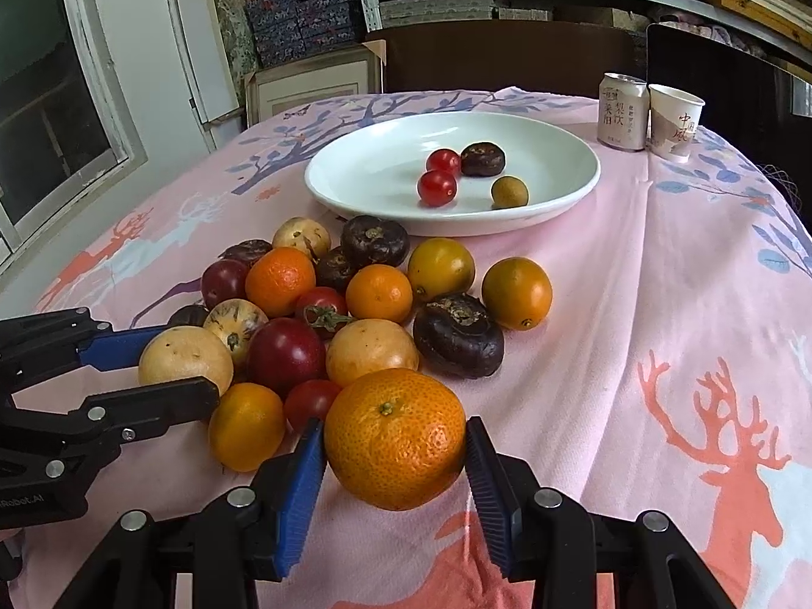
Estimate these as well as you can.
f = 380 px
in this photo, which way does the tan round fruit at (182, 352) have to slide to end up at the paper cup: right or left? right
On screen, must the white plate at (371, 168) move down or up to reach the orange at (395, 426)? down
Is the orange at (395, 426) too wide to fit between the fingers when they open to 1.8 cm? Yes
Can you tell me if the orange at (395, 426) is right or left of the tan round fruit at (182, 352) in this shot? right
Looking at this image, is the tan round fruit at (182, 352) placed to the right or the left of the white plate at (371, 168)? left
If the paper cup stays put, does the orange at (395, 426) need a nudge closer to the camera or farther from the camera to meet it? farther
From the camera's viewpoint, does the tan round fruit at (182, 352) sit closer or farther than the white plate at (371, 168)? closer
